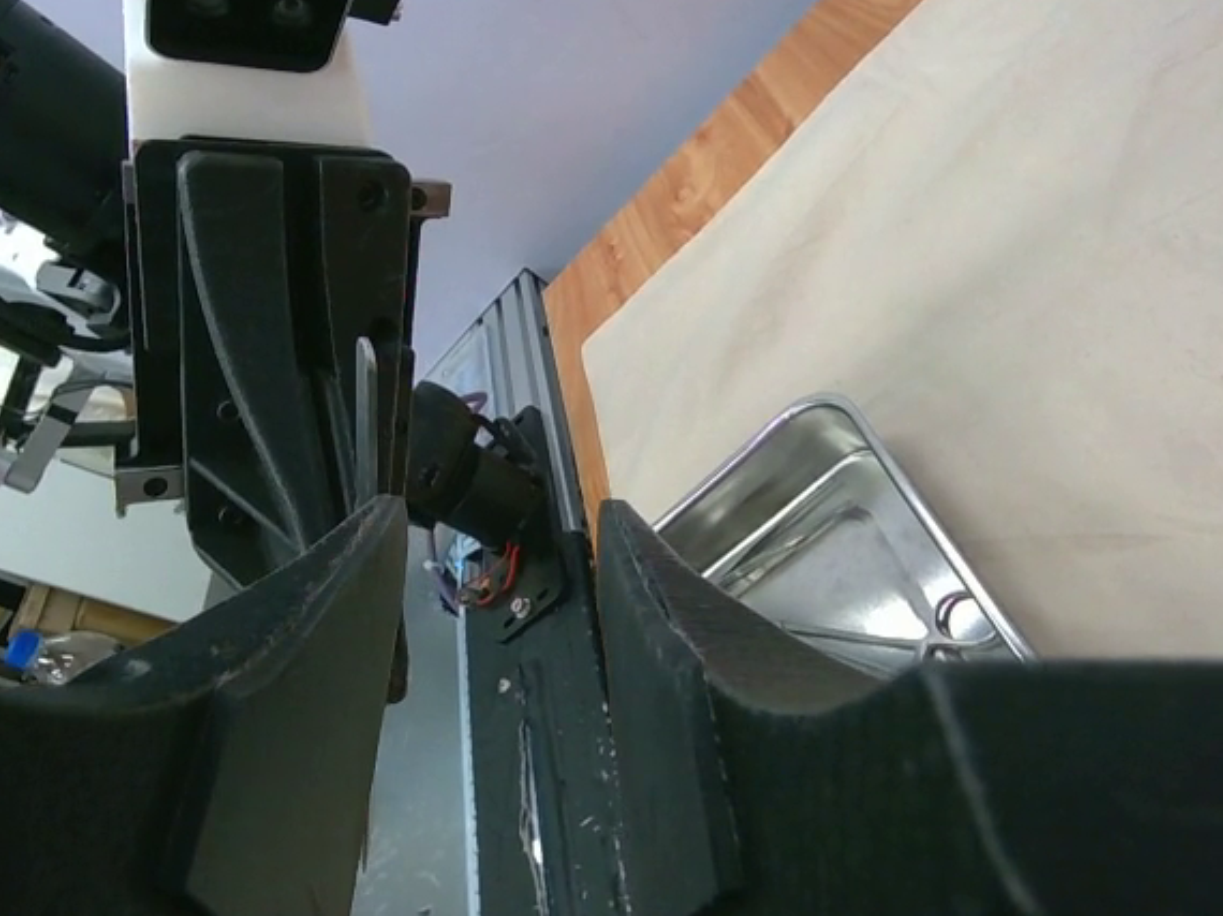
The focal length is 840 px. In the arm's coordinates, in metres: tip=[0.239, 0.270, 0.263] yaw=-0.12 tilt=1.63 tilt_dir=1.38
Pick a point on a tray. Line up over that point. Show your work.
Tray: at (809, 526)
Going straight down, the gripper lands at: (1076, 840)
Error right in the picture: about -0.059 m
Error up in the picture: about 0.161 m
Picture right, in the arm's axes = (cos(yaw), sin(yaw)) = (cos(-0.12), sin(-0.12)) = (0.993, -0.120)
Picture up, in the arm's axes = (-sin(yaw), cos(yaw)) = (0.120, 0.993)
Move = error right * picture right + error up * picture up = -0.059 * (0.993, -0.120) + 0.161 * (0.120, 0.993) = (-0.039, 0.167) m
New position = tip + move = (0.239, 0.270) + (-0.039, 0.167) = (0.200, 0.437) m
Length of the move = sqrt((-0.039)^2 + 0.167^2) = 0.171 m
Already lined up (within 0.02 m)? 0.171 >= 0.02, so no
